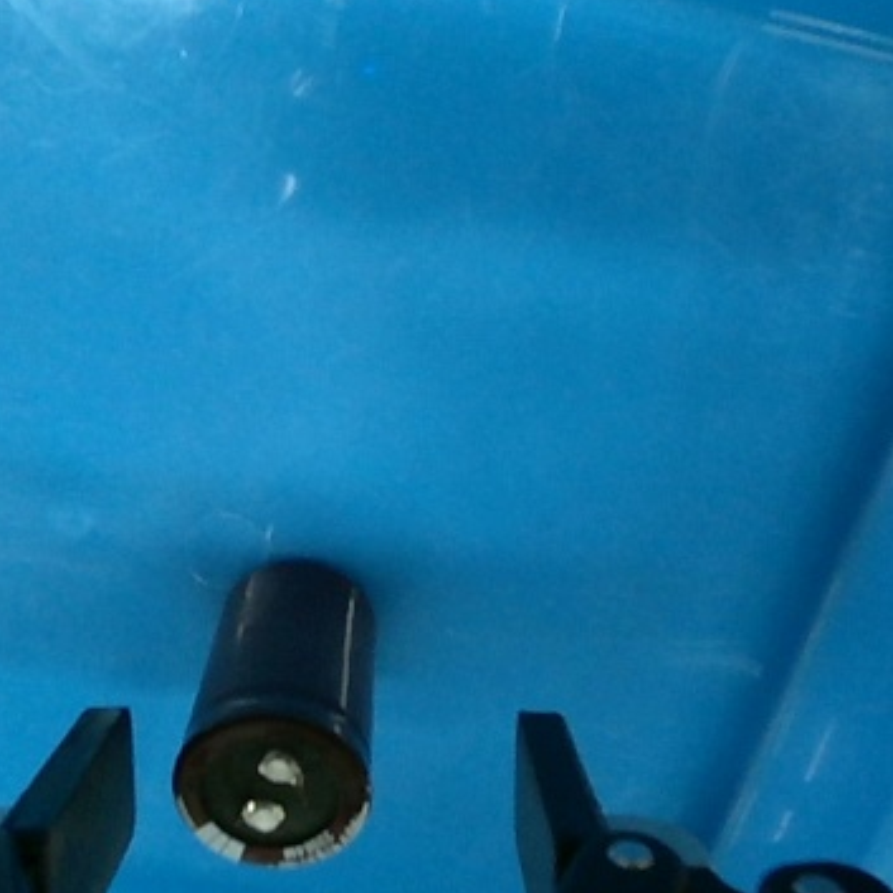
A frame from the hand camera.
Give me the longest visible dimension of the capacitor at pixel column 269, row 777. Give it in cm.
5.1cm
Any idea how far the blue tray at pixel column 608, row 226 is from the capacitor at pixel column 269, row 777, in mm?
100mm
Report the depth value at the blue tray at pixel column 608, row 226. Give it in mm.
159mm
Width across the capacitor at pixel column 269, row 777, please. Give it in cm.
2.7cm
